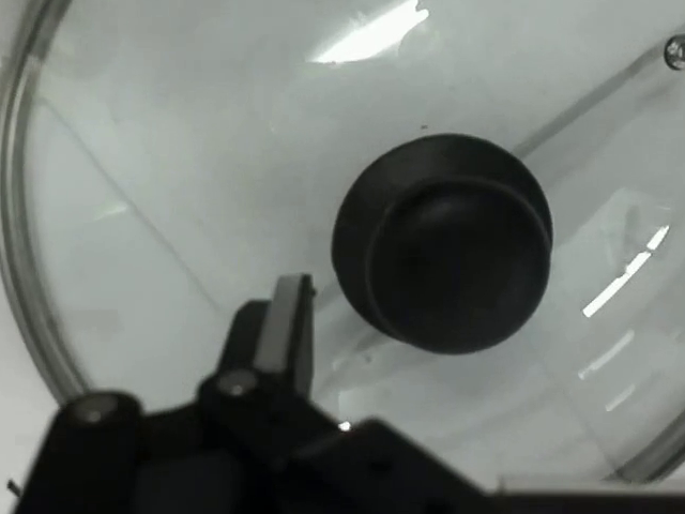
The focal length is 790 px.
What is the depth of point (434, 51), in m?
0.234
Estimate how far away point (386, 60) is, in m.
0.234
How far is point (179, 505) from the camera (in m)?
0.112
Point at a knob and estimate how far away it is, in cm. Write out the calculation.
Position in the image: (458, 265)
Opposite edges: (413, 346), (475, 137)
Span in pixels = sqrt((475 - 413)^2 + (346 - 137)^2) = 218 px
True span ≈ 5.6 cm
Depth = focal length * true span / span in pixels = 790 * 5.6 / 218 = 20.3 cm
